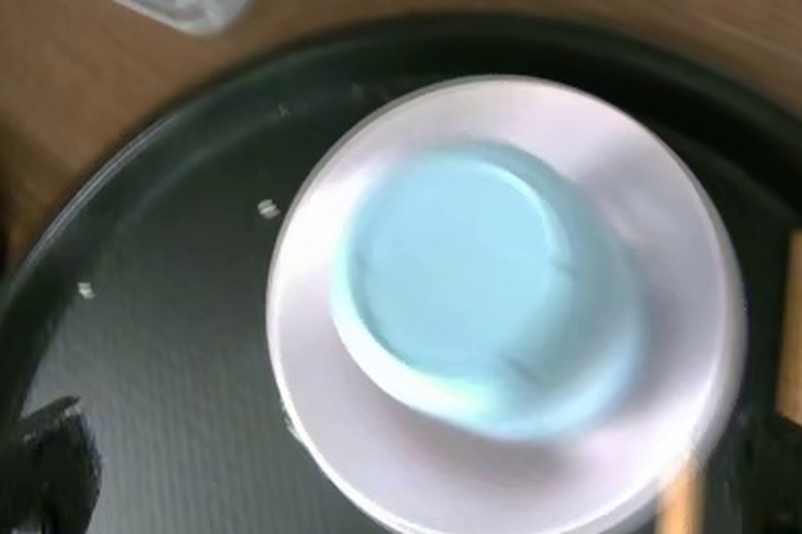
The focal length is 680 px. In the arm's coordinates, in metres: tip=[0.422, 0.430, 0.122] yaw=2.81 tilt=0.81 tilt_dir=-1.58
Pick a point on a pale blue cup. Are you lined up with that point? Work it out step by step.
Pale blue cup: at (489, 312)
Where the gripper would land if lowered straight down: (479, 431)
Gap right in the picture ≈ 0.005 m
Gap up in the picture ≈ 0.023 m
Picture right, in the arm's axes = (cos(yaw), sin(yaw)) = (cos(2.81), sin(2.81)) = (-0.946, 0.326)
Picture up, in the arm's axes = (-sin(yaw), cos(yaw)) = (-0.326, -0.946)
Move = gap right × picture right + gap up × picture up = 0.005 × (-0.946, 0.326) + 0.023 × (-0.326, -0.946) = (-0.012, -0.020) m
Goal = tip + move = (0.422, 0.430) + (-0.012, -0.020) = (0.410, 0.410) m
Distance to move = √((-0.012)² + (-0.020)²) = 0.023 m
Lined up (within 0.02 m)? 0.023 ≥ 0.02, so no
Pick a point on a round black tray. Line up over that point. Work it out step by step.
Round black tray: at (125, 316)
Where the gripper would land if lowered straight down: (479, 431)
Gap right in the picture ≈ -0.157 m
Gap up in the picture ≈ 0.040 m
Picture right, in the arm's axes = (cos(yaw), sin(yaw)) = (cos(2.81), sin(2.81)) = (-0.946, 0.326)
Picture up, in the arm's axes = (-sin(yaw), cos(yaw)) = (-0.326, -0.946)
Move = gap right × picture right + gap up × picture up = -0.157 × (-0.946, 0.326) + 0.040 × (-0.326, -0.946) = (0.135, -0.089) m
Goal = tip + move = (0.422, 0.430) + (0.135, -0.089) = (0.557, 0.341) m
Distance to move = √(0.135² + (-0.089)²) = 0.162 m
Lined up to begin with (within 0.02 m)? 0.162 ≥ 0.02, so no
